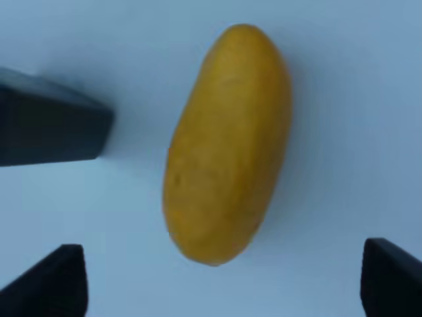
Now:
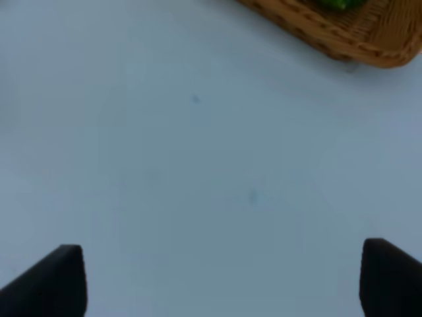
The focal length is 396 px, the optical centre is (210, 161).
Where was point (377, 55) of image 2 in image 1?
out of view
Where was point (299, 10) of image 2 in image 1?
out of view
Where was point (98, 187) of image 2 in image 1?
[343, 258]
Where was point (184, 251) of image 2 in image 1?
out of view
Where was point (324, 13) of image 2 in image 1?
out of view
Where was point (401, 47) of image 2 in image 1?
out of view
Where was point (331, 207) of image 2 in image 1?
out of view
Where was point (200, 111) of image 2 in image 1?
out of view
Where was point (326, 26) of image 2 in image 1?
out of view
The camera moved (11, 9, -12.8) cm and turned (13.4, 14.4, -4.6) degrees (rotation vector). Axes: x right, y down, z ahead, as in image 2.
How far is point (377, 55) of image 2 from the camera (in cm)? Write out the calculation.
Same point in image 1: out of view, so can't triangulate
Depth ≈ 33.2 cm
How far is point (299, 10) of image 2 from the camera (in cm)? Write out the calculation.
Same point in image 1: out of view, so can't triangulate
Depth ≈ 33.0 cm
